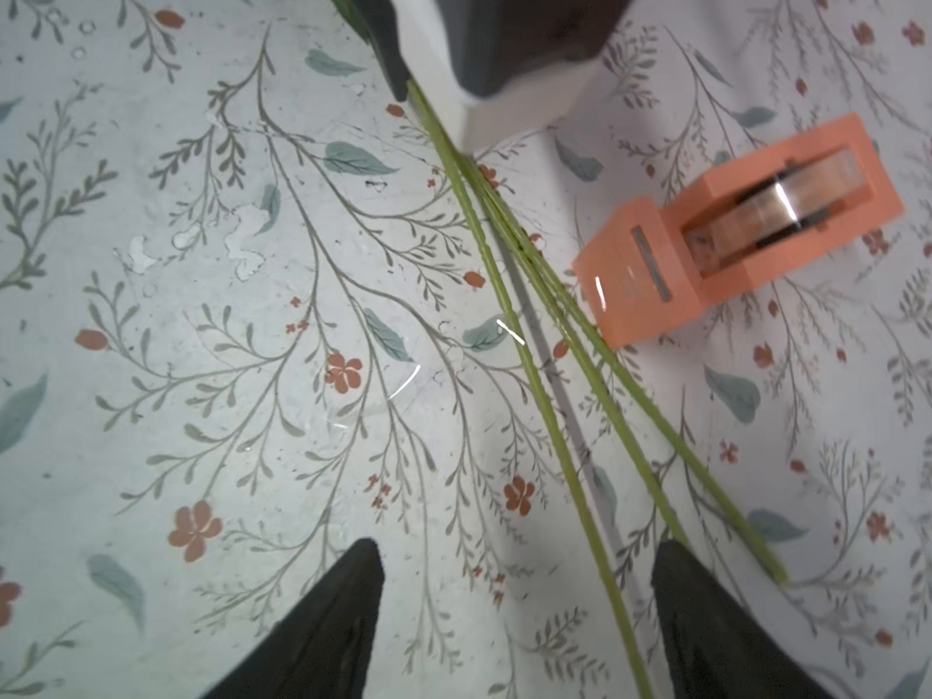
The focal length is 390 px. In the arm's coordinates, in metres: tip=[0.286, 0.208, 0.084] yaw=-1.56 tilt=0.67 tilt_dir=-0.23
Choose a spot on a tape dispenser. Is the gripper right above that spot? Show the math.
Tape dispenser: at (738, 224)
Going straight down, the gripper lands at: (488, 502)
Offset right in the image ≈ 0.083 m
Offset up in the image ≈ 0.099 m
Image right, in the arm's axes = (cos(yaw), sin(yaw)) = (cos(-1.56), sin(-1.56)) = (0.011, -1.000)
Image up, in the arm's axes = (-sin(yaw), cos(yaw)) = (1.000, 0.011)
Move = offset right × image right + offset up × image up = 0.083 × (0.011, -1.000) + 0.099 × (1.000, 0.011) = (0.100, -0.082) m
New position = tip + move = (0.286, 0.208) + (0.100, -0.082) = (0.386, 0.126) m
Distance to move = √(0.100² + (-0.082)²) = 0.129 m
Lined up (within 0.02 m)? 0.129 ≥ 0.02, so no
